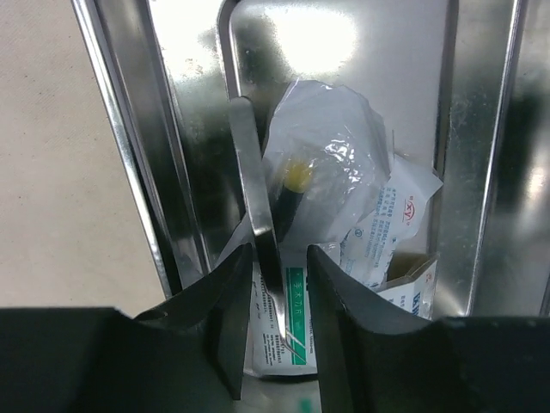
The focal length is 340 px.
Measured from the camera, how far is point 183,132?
14.0 cm

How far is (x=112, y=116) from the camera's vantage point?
0.10 m

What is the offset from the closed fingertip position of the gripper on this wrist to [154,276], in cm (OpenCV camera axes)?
(-6.1, 1.4, 1.6)

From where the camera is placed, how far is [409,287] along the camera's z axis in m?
0.17

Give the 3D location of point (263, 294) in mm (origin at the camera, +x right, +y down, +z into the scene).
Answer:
(-9, 39, 158)

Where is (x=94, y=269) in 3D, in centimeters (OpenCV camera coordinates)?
(-9.0, 2.8, 16.0)

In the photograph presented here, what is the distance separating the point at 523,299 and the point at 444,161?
7.5 cm

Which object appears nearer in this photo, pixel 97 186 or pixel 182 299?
pixel 182 299

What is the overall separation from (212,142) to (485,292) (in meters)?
0.16

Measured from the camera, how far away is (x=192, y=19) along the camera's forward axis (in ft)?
0.41

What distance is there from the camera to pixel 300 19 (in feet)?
0.42

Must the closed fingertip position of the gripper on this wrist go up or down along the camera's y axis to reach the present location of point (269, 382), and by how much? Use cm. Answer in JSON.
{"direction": "down", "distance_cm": 8.3}

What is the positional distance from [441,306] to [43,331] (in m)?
0.20

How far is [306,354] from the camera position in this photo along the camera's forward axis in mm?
185

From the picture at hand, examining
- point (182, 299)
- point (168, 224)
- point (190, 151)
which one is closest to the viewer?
point (182, 299)

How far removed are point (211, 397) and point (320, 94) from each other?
0.331ft

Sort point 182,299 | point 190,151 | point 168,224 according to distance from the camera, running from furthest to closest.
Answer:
1. point 190,151
2. point 168,224
3. point 182,299

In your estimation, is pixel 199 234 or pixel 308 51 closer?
pixel 308 51

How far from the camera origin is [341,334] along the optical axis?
0.06 meters

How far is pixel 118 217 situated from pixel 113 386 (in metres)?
0.13

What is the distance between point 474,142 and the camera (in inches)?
6.16

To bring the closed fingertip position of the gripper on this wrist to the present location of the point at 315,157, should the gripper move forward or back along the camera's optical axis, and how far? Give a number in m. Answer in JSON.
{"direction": "back", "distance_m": 0.020}

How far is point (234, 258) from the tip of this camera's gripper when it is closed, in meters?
0.03

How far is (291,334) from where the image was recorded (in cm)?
17.5

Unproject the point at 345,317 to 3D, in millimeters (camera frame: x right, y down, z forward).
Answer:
(13, 22, 71)

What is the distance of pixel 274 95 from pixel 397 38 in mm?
55

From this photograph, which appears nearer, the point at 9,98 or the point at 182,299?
the point at 182,299
